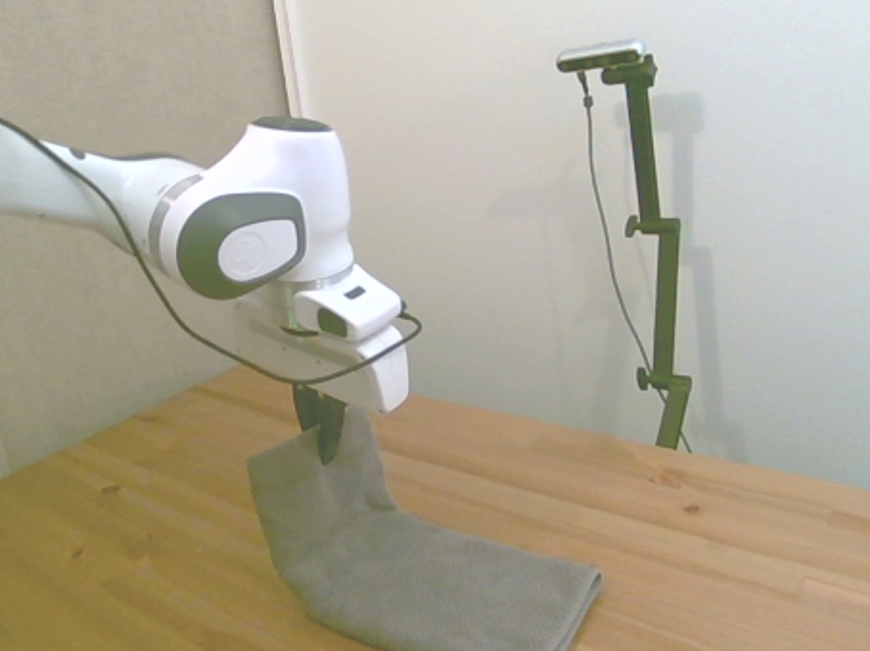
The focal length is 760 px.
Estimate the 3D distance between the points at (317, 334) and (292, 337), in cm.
4.3
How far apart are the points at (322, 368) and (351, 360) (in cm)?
3.9
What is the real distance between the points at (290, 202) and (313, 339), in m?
0.156
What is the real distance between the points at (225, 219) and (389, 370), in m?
0.199
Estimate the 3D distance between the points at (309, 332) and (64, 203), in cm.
23.2
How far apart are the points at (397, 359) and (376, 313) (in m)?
0.049
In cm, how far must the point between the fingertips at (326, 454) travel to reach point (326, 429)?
4.7
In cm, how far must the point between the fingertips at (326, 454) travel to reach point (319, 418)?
5.5
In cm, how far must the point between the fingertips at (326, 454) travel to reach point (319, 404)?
7.1
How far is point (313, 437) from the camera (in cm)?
76.3
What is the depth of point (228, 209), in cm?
56.6
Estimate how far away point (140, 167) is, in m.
0.640
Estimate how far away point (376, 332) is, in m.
0.655
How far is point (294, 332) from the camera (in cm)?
68.8
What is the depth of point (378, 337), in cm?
65.1
